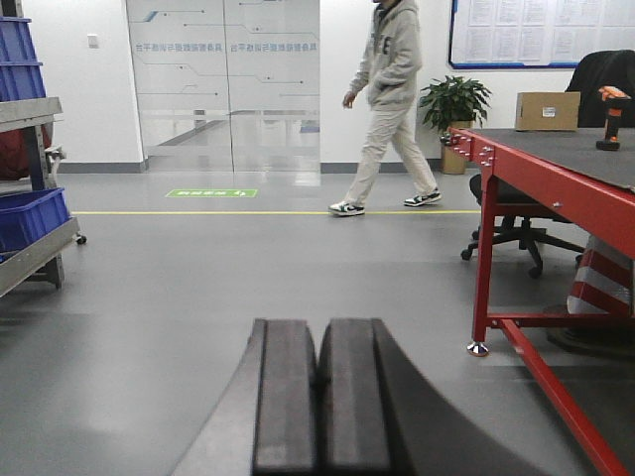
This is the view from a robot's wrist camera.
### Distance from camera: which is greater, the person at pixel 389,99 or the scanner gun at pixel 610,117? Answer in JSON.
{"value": "person"}

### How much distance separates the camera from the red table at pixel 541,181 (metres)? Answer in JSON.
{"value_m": 1.29}

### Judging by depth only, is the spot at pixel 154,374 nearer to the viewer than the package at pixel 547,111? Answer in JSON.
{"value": true}

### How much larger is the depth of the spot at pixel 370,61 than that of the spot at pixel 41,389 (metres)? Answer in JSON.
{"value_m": 1.75}

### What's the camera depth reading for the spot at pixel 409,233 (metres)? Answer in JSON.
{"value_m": 3.04}

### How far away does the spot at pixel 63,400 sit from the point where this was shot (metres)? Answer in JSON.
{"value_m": 1.57}

